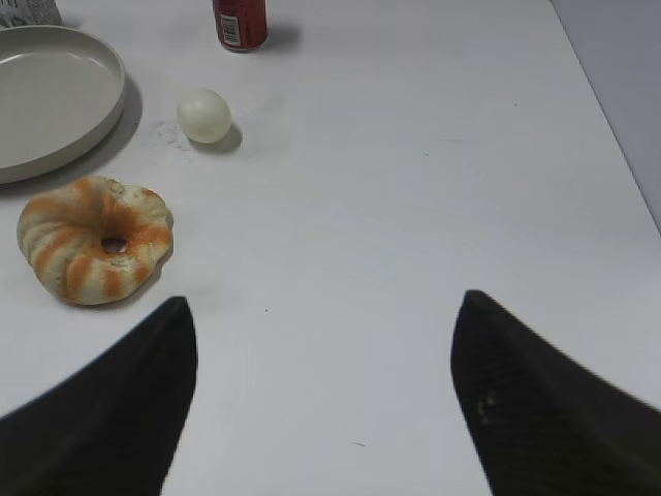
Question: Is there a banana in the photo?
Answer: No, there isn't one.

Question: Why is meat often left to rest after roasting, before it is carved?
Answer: So it keeps more of its juices

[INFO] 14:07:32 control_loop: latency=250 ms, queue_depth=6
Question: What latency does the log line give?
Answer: The log line gives a latency of 250 ms.

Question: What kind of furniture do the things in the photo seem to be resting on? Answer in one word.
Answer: Table

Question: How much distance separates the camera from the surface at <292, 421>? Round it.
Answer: 13 inches.

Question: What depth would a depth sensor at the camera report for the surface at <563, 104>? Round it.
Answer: 21 inches.

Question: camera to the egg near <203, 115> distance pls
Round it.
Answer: 18 inches.

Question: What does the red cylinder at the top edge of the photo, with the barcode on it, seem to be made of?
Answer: Metal, like a drink can

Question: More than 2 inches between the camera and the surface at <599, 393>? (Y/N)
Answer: Y.

